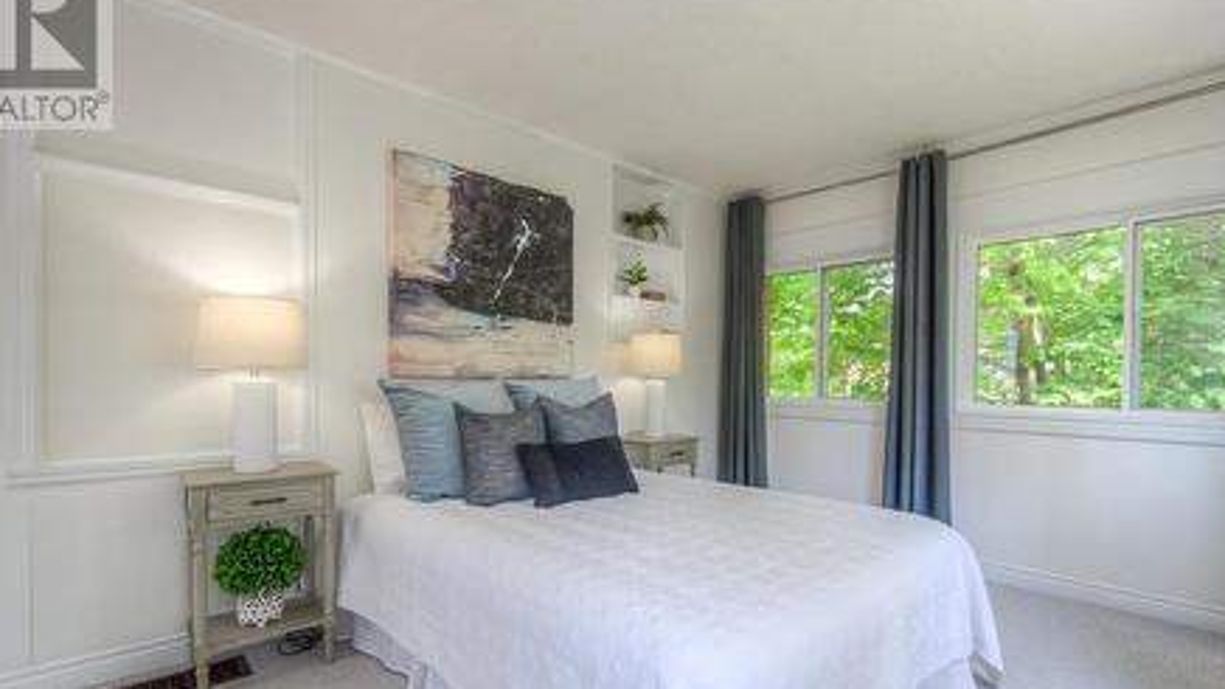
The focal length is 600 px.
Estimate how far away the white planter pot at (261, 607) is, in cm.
229.3
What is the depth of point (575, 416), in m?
2.826
